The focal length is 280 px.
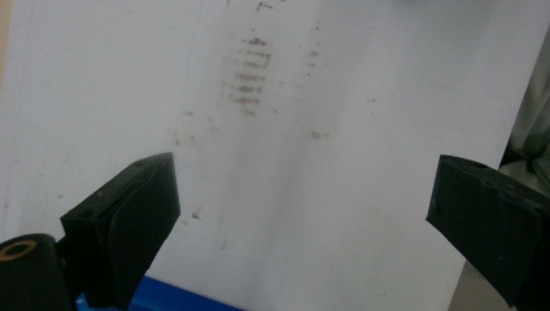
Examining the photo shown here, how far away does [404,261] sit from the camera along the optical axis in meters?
0.26

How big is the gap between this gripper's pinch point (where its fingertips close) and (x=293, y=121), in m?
0.15

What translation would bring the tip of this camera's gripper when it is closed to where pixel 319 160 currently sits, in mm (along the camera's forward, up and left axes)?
(150, 2, -32)

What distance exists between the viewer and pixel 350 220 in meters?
0.26

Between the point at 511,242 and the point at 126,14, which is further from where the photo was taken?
the point at 126,14

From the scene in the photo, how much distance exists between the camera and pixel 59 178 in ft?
0.98

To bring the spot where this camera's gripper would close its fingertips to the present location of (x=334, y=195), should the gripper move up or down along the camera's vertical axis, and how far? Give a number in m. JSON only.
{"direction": "down", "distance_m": 0.031}

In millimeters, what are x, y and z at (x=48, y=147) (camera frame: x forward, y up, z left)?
(297, 9, 241)

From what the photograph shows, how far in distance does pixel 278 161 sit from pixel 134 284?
0.661 feet

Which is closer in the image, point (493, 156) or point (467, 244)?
point (467, 244)

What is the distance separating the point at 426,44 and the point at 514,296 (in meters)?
0.23

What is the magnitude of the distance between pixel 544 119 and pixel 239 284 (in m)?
0.43

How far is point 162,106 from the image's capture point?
10.95 inches

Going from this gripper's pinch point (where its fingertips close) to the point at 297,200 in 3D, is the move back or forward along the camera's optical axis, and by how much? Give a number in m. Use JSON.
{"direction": "forward", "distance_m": 0.155}

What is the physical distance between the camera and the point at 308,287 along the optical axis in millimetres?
271

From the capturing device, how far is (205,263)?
0.28 metres

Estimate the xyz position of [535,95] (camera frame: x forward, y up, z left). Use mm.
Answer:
(347, 74, -325)

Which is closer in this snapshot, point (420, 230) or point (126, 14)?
point (420, 230)

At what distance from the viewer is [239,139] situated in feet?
0.89

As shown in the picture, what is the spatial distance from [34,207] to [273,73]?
29.7cm

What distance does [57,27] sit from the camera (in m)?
0.29

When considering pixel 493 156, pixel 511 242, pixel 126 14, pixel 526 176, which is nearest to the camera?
pixel 511 242

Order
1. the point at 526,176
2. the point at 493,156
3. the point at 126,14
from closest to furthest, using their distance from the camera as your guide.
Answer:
the point at 493,156, the point at 126,14, the point at 526,176

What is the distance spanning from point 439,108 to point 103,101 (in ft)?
1.06

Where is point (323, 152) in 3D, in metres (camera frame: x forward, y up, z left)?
(0.261, 0.003, -0.046)

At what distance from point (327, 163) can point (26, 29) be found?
0.34 m

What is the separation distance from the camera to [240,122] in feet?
0.88
